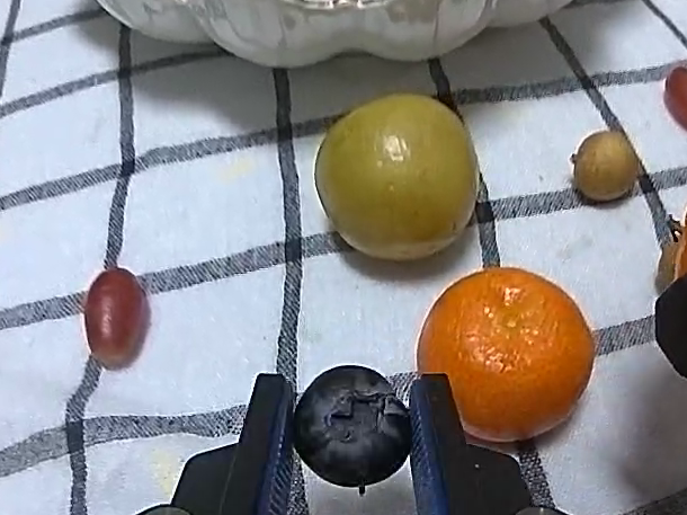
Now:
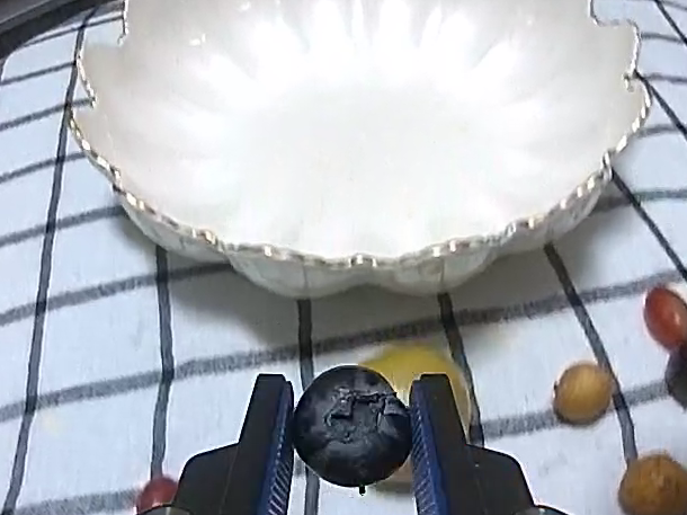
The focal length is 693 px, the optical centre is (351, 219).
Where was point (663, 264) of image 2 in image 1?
[681, 53]
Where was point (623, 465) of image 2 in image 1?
[657, 252]
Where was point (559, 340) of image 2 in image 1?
[572, 118]
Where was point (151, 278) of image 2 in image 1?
[113, 74]
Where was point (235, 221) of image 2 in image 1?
hidden
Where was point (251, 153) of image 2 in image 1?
out of view
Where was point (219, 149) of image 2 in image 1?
out of view
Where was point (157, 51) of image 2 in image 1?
out of view
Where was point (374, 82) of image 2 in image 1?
out of view
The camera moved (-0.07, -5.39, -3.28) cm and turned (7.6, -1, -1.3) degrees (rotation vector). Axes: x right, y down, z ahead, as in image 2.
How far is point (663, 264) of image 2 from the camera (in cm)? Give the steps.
In image 1: (681, 53)
Lens distortion: too large to triangulate
Depth: about 30.9 cm
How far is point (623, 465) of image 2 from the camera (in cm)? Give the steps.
In image 1: (657, 252)
Lens distortion: too large to triangulate
Depth: about 24.0 cm
